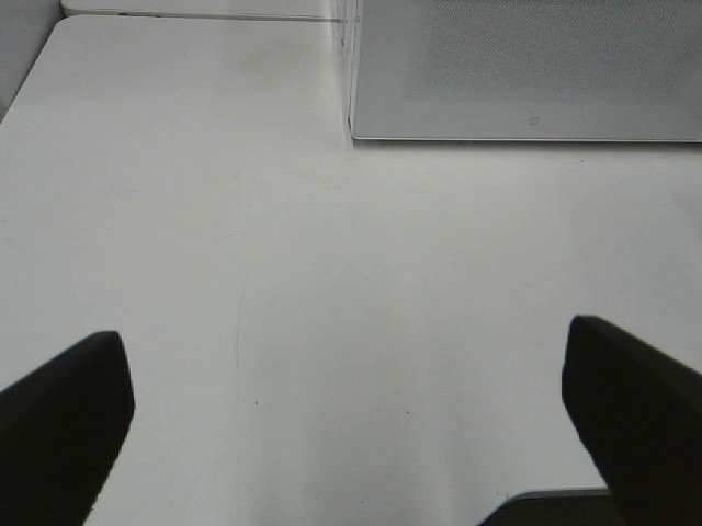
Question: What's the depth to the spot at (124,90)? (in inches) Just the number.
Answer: 23.7

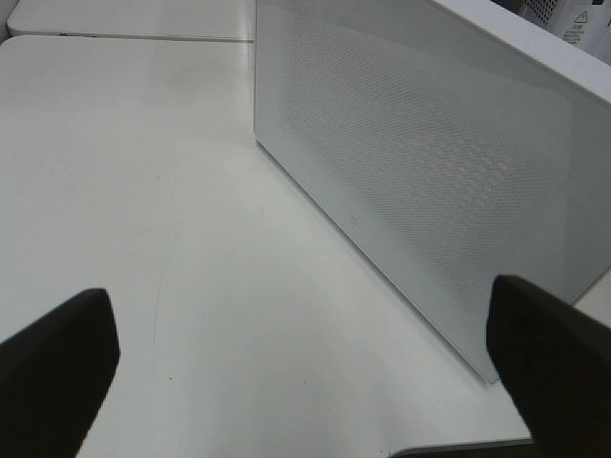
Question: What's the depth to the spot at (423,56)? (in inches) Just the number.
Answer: 11.6

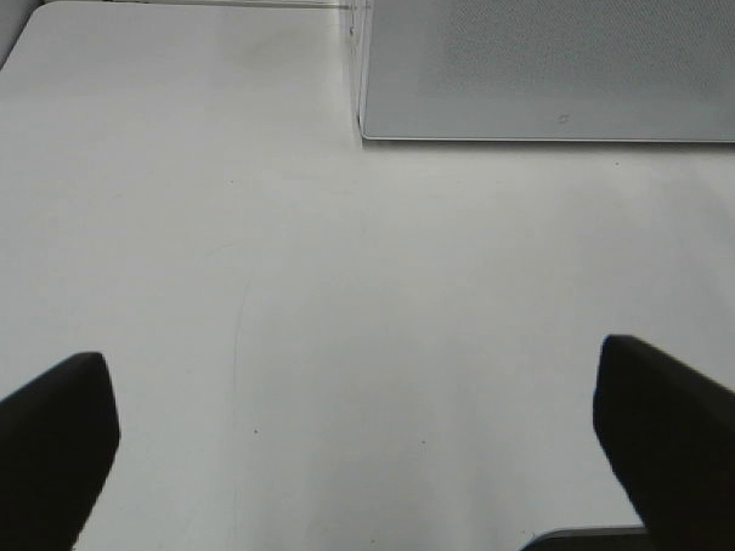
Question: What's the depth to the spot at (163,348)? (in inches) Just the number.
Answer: 16.3

